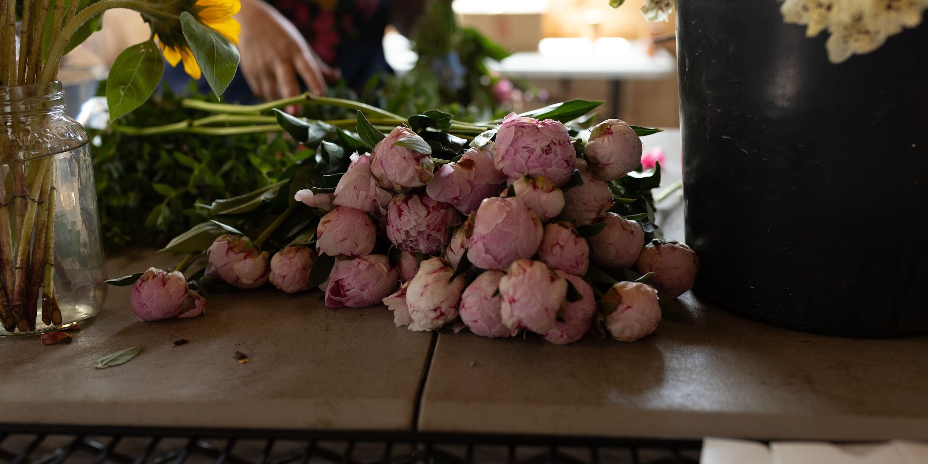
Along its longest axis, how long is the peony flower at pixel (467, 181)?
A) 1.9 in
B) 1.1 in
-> A) 1.9 in
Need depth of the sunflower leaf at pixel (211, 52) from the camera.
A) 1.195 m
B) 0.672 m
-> B) 0.672 m
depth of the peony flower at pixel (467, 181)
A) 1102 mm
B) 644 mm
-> B) 644 mm
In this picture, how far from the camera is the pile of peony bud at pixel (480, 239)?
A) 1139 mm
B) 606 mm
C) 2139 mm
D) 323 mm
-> B) 606 mm
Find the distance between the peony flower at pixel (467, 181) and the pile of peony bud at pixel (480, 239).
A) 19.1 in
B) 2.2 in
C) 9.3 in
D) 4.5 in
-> B) 2.2 in
